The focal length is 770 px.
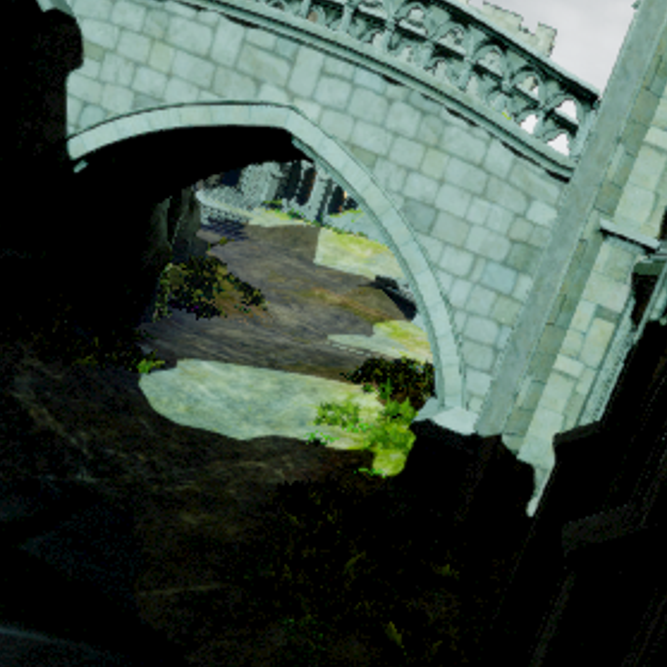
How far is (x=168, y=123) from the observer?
13010 mm

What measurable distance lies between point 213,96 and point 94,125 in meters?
1.98

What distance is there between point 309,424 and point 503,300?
546cm

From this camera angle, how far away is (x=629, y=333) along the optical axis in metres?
10.5

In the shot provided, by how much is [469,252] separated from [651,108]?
3.42 m

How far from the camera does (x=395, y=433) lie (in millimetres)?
14861

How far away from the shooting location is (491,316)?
12.0 meters

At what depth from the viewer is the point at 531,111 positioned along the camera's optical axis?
1466 cm

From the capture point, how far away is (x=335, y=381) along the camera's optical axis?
60.7 feet

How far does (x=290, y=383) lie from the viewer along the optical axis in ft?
58.0

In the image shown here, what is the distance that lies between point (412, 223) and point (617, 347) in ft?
12.3

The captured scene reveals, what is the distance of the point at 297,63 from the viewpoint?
1242cm

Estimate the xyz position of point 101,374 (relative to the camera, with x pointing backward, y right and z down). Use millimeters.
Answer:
(-14908, -4048, 771)

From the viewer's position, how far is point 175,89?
42.5 ft

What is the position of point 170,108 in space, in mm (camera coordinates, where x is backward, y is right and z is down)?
(-12974, -2418, -3501)

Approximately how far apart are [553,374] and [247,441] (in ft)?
18.9

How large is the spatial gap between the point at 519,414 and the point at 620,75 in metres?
5.23

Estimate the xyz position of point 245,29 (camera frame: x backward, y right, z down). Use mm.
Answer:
(-12573, -1243, -4653)

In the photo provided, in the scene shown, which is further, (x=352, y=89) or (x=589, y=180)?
(x=352, y=89)
